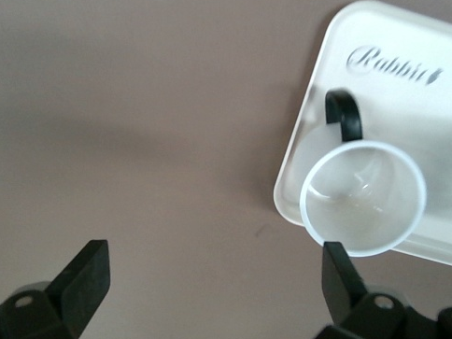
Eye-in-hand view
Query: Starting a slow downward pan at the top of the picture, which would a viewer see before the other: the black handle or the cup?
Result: The black handle
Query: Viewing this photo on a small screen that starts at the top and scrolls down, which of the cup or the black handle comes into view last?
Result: The cup
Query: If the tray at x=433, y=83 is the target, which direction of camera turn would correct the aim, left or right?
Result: Right
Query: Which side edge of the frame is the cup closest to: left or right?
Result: Right
